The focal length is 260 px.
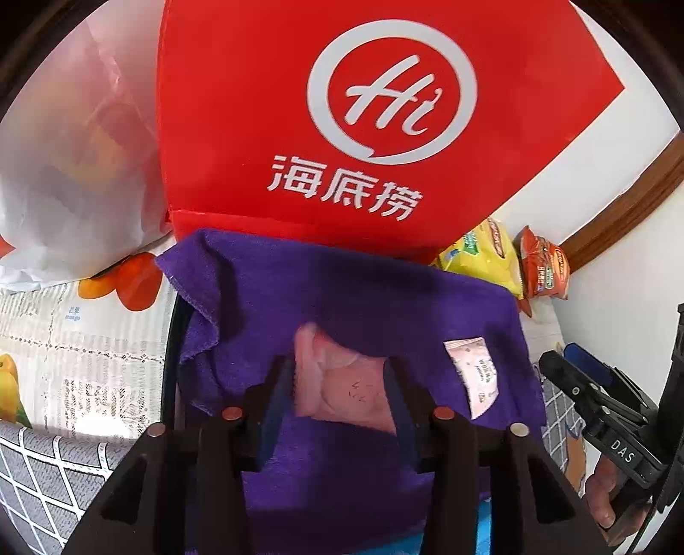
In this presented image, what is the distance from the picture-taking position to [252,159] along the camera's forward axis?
12.1cm

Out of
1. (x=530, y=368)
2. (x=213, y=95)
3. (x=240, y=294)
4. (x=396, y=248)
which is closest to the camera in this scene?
(x=213, y=95)

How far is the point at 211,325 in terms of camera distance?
14.3 cm

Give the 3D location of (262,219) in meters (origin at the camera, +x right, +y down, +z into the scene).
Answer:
(-0.049, -0.050, 0.164)

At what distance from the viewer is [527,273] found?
0.356 metres

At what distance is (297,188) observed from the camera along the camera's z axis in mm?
144

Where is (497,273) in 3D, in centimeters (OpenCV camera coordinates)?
(19.2, -2.7, 27.2)

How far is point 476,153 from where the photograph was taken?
12.1 cm

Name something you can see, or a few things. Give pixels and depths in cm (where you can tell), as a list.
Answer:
- yellow chip bag (483,256): 26.0 cm
- translucent white plastic bag (73,162)
- orange chip bag (543,269): 34.3 cm
- pink snack packet (342,393): 15.7 cm
- red paper bag (342,128): 11.1 cm
- purple towel (342,299): 20.8 cm

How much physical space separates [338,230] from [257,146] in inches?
3.28

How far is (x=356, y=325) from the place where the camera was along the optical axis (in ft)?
0.670

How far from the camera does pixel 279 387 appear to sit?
0.088 m

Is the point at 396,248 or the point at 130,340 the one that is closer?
the point at 130,340

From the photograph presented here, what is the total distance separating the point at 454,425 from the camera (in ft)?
0.211

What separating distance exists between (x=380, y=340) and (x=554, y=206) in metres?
0.404

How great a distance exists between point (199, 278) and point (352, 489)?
0.170 m

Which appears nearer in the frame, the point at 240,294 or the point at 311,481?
the point at 311,481

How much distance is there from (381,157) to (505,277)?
0.249 metres
